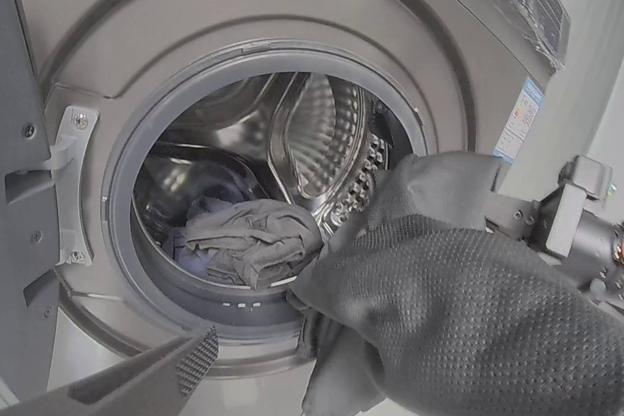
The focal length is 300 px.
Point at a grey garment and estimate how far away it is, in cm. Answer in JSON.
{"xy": [261, 241], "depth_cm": 40.5}
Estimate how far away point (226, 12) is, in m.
0.180
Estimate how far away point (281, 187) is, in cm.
57.8
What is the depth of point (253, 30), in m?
0.193
